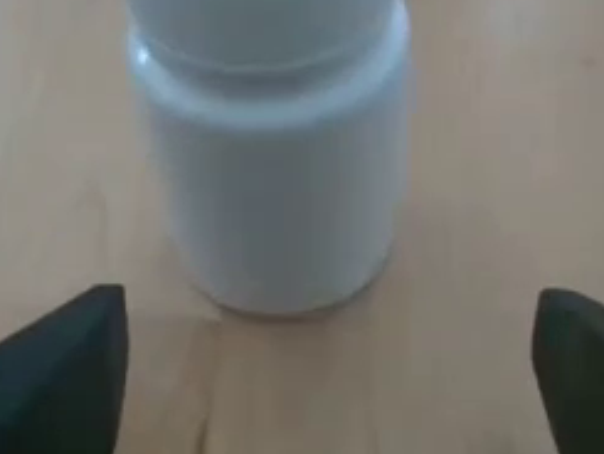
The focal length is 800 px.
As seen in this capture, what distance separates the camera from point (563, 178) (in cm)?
16.0

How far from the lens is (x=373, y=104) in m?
0.107

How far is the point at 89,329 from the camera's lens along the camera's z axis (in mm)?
86

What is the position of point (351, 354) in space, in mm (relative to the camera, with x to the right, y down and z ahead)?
(8, 21, 138)

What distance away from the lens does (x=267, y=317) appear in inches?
5.61

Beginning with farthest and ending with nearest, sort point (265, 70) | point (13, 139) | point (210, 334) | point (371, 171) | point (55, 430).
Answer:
point (13, 139), point (210, 334), point (371, 171), point (265, 70), point (55, 430)

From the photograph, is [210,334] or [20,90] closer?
[210,334]

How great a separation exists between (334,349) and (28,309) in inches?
2.22

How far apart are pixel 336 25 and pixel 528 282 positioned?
0.232ft

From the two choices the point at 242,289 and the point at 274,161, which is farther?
the point at 242,289

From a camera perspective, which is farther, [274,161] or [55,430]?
[274,161]

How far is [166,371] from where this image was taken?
0.137 meters

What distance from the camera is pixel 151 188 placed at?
6.40 inches

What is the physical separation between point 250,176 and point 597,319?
0.156 feet

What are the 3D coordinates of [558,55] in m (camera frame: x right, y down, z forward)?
(0.057, -0.038, 0.181)

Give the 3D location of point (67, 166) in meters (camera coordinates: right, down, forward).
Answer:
(-0.050, -0.013, 0.167)

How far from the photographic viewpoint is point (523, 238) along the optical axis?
151mm

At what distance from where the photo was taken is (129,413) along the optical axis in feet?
0.436

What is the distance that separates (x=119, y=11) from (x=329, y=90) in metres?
0.115

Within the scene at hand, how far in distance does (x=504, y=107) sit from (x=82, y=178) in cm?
9.0

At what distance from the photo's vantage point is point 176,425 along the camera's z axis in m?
0.131

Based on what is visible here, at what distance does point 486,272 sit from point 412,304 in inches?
0.60

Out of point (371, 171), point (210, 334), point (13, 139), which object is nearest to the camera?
point (371, 171)
